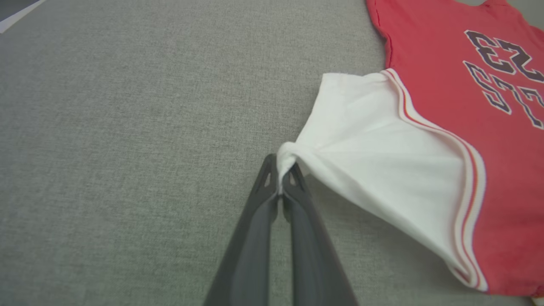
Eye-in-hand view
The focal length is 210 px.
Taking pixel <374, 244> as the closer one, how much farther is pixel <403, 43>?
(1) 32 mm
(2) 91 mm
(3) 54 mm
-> 2
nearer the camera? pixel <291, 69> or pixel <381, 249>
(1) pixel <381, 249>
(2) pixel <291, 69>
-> 1
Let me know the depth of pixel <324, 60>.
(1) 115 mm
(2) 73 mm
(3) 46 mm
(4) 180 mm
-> 4
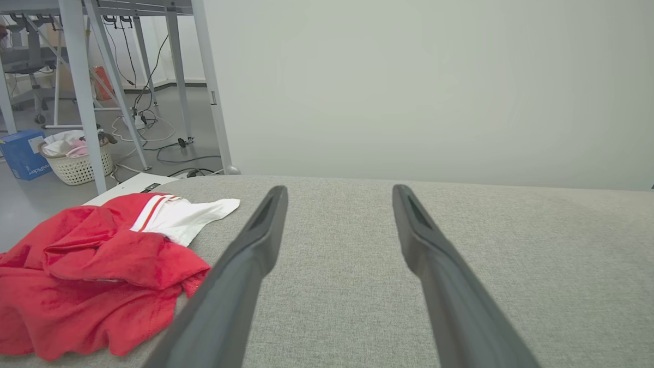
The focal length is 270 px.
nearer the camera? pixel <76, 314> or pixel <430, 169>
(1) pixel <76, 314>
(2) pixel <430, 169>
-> 1
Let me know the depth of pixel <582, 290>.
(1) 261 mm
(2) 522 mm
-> 1
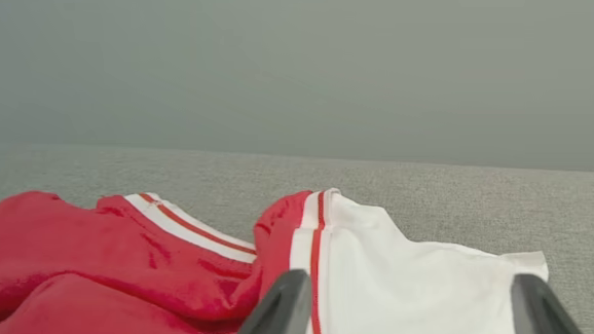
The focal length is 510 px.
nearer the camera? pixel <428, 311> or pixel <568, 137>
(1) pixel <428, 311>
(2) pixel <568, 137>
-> 1
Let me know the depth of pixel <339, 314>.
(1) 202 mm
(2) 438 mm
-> 1
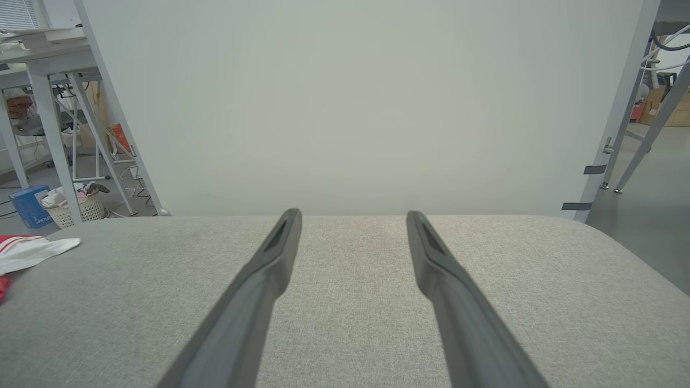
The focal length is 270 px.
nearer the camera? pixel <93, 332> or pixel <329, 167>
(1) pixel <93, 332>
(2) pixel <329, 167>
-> 1
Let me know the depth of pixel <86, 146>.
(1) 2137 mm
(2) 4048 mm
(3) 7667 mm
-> 1
